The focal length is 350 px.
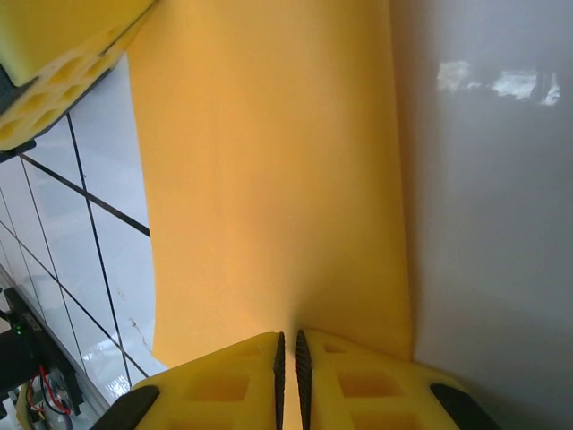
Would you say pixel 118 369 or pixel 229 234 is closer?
pixel 229 234

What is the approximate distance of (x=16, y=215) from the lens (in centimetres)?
29.4

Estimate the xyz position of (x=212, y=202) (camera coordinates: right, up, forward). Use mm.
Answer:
(-21, 5, 101)

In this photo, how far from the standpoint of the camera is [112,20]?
0.252 feet

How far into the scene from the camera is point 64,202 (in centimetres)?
19.4

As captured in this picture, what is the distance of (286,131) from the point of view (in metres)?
0.076

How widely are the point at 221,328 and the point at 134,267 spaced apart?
0.061 metres

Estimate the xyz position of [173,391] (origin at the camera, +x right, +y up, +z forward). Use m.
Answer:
(-0.020, -0.031, 0.062)

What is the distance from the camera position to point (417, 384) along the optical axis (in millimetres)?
63

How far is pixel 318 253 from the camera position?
0.260ft

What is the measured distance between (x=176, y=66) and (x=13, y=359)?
0.428 metres

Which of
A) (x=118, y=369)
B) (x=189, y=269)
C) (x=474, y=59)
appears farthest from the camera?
(x=118, y=369)

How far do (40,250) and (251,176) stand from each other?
10.41 inches

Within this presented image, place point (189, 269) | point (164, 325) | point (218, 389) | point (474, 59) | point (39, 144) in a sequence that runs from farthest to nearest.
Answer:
point (39, 144) > point (164, 325) > point (189, 269) > point (218, 389) > point (474, 59)

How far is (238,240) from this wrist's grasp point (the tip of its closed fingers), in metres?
0.033

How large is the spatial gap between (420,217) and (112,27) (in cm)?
7.7

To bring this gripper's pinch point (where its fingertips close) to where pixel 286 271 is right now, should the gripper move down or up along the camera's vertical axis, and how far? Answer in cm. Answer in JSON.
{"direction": "up", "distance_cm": 2.1}

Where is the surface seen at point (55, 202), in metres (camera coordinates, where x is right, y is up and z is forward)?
(-0.135, 0.009, 0.205)

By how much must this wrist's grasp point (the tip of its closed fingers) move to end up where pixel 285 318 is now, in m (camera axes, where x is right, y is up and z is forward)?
(-0.002, 0.008, 0.001)

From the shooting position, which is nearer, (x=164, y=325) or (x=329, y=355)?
(x=329, y=355)

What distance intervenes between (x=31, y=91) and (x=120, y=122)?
51 millimetres

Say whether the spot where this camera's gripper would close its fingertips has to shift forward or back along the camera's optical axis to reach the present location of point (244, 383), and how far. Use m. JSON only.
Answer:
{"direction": "back", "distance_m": 0.027}

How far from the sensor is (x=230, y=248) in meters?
0.102

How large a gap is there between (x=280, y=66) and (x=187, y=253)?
0.072 meters

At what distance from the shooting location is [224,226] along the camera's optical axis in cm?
10.1

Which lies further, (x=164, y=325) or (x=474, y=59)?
(x=164, y=325)

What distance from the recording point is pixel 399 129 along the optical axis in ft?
0.193
